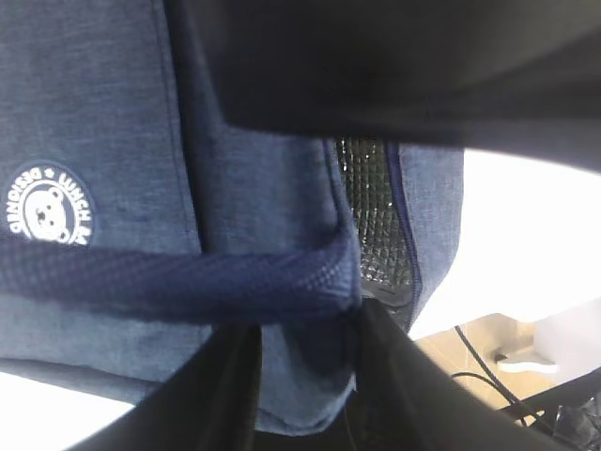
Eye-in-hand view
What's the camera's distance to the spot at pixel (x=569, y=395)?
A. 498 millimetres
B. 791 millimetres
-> A
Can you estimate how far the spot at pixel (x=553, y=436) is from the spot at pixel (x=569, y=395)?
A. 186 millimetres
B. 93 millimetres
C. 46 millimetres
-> C
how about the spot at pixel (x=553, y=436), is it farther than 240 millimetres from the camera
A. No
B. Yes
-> B
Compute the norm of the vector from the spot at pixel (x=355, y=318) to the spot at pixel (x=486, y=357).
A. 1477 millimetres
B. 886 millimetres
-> A
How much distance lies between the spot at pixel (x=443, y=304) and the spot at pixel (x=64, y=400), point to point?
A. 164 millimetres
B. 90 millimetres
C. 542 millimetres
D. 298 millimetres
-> D
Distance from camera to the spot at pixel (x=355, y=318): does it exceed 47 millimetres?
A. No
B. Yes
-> B
